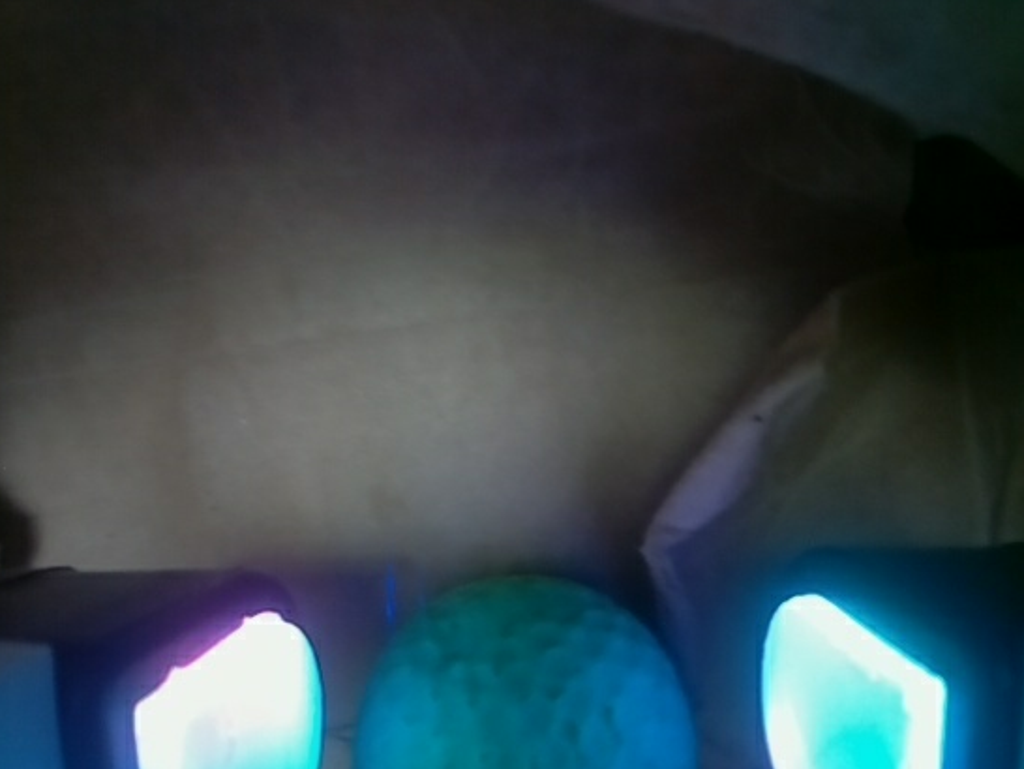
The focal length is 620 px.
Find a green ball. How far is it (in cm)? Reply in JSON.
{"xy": [527, 708], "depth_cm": 5.9}
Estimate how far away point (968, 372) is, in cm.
8.2
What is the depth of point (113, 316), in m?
0.088
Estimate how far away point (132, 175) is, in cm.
8.3
